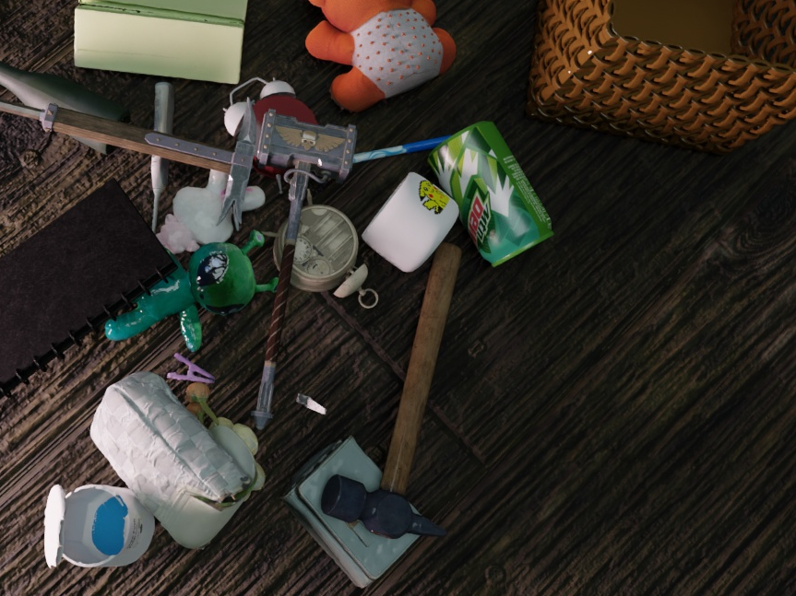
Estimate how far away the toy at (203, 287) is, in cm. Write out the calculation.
Edge pixels: (121, 340), (259, 231)
Real size across the view ≈ 18.5 cm
Size in pixels = √((259 − 121)² + (340 − 231)²) = 176 px
Focal length ≈ 850 px
Distance from the camera = focal length × real size ÷ size in pixels = 850 × 18.5 ÷ 176 = 89.3 cm
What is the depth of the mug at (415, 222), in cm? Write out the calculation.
Edge pixels: (439, 189), (384, 259)
Real size across the view ≈ 9.6 cm
Size in pixels = √((439 − 384)² + (259 − 189)²) = 89 px
Distance from the camera = focal length × real size ÷ size in pixels = 850 × 9.6 ÷ 89 = 91.7 cm
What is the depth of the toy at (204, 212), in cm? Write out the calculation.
Edge pixels: (228, 177), (162, 244)
Real size across the view ≈ 10.2 cm
Size in pixels = √((228 − 162)² + (244 − 177)²) = 94 px
Distance from the camera = focal length × real size ÷ size in pixels = 850 × 10.2 ÷ 94 = 92.2 cm
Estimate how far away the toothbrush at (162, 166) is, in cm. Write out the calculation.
Edge pixels: (163, 81), (154, 232)
Real size across the view ≈ 16.6 cm
Size in pixels = √((163 − 154)² + (232 − 81)²) = 151 px
Distance from the camera = focal length × real size ÷ size in pixels = 850 × 16.6 ÷ 151 = 93.4 cm
